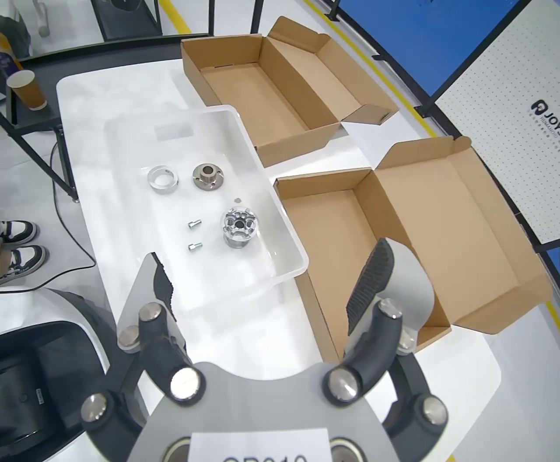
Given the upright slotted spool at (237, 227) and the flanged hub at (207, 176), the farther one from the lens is the flanged hub.
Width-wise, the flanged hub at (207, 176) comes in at 5.5 cm.
